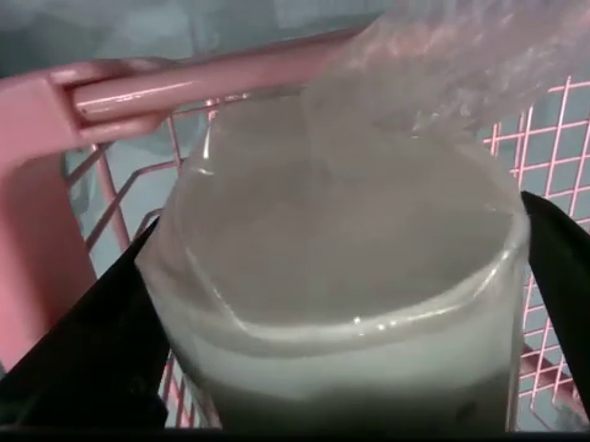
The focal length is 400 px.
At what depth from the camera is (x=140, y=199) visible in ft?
2.613

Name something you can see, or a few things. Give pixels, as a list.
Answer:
- plastic-wrapped pack (339,321)

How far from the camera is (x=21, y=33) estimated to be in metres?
0.669

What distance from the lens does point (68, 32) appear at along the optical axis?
67.3 cm

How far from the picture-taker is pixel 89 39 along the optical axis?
68.1cm
